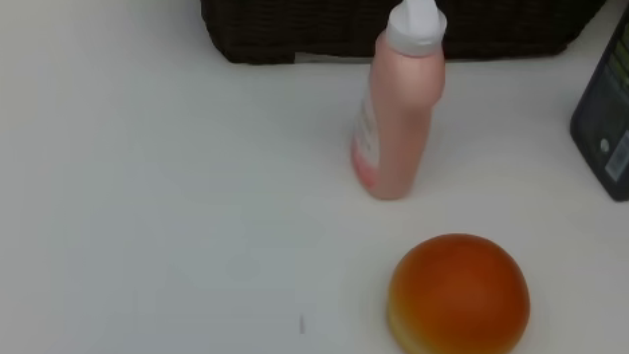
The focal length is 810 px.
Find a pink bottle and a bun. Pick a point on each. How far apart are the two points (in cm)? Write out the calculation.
Pink bottle: pixel (407, 71), depth ≈ 40.8 cm
Bun: pixel (458, 292), depth ≈ 38.6 cm
Difference in the image plane ≈ 11.0 cm
Depth difference = 40.8 − 38.6 = 2.2 cm
Total distance = √(difference in the image plane² + depth difference²) = √(11.0² + 2.2²) = 11.2 cm
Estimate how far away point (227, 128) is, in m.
0.511
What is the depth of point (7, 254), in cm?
45.6
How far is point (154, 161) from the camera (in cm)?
49.5
